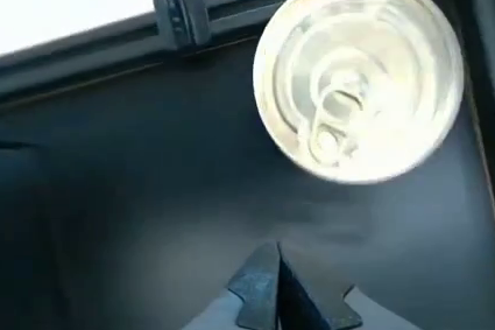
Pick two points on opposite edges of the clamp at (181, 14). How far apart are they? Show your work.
Actual size ≈ 2.7 cm
Edges: (157, 18), (208, 11)
Apparent size = sqrt((208 - 157)^2 + (18 - 11)^2) = 51 px
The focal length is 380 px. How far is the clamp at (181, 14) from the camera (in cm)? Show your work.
Depth = focal length * actual size / apparent size = 380 * 2.7 / 51 = 20.1 cm
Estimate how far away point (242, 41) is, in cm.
21.0
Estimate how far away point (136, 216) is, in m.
0.220
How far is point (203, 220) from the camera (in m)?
0.219
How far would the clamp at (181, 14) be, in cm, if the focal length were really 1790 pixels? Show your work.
Depth = focal length * actual size / apparent size = 1790 * 2.7 / 51 = 94.8 cm
